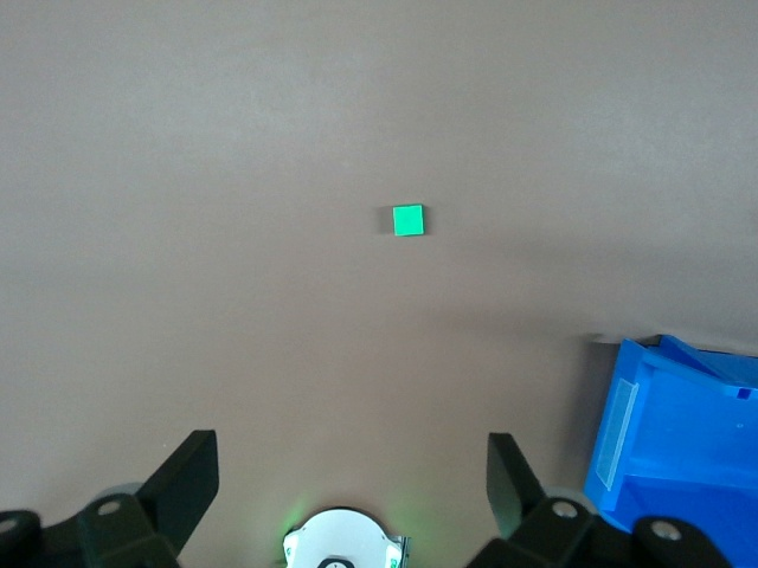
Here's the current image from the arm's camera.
how far do the fingers have to go forward to get to the green cube
Give it in cm. Roughly is fine.
42 cm.
How far do I shift left or right to line up with the green cube (cm)? Roughly is fine.
4 cm right.
Up or down, in the image from the gripper's camera, to point the fingers at the green cube?
Up.
